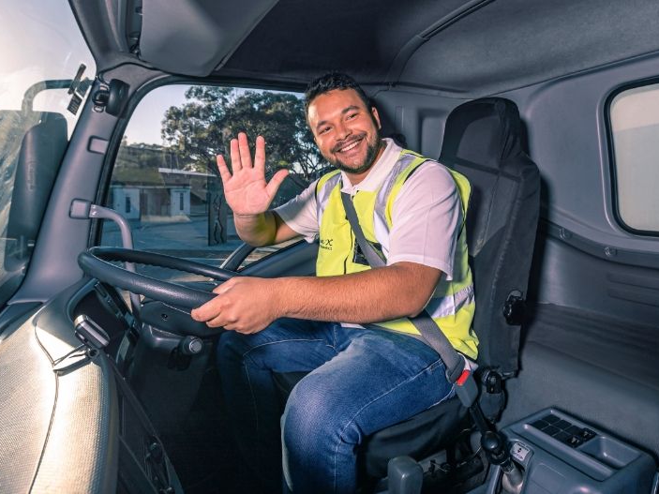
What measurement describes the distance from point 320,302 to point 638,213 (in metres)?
1.76

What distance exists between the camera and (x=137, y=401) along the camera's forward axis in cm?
123

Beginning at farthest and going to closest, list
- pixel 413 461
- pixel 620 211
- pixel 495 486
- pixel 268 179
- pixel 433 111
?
pixel 433 111 → pixel 620 211 → pixel 268 179 → pixel 495 486 → pixel 413 461

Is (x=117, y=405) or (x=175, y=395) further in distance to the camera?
(x=175, y=395)

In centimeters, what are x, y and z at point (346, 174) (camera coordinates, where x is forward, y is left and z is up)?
(190, -7, 28)

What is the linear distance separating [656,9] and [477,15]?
0.65 metres

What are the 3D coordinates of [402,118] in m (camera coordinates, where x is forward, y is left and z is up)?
(2.66, -0.40, 0.71)

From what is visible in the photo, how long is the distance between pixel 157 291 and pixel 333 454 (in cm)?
60

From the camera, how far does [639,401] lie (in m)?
1.46

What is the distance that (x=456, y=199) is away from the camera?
1506 millimetres

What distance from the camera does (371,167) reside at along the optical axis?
183 cm

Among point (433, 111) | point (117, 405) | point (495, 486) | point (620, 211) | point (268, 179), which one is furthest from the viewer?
point (433, 111)

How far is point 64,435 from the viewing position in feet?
2.68

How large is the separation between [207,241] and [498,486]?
1486 mm

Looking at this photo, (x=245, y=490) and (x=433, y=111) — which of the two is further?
(x=433, y=111)

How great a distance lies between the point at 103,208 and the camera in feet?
6.70

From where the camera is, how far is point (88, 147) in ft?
6.64

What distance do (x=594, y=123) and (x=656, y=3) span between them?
585 mm

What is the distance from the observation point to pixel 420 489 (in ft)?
3.96

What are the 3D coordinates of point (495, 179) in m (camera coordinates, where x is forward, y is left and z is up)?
(1.77, -0.61, 0.25)

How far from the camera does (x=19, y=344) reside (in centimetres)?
124

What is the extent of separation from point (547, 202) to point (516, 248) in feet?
3.19

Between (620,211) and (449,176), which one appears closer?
(449,176)
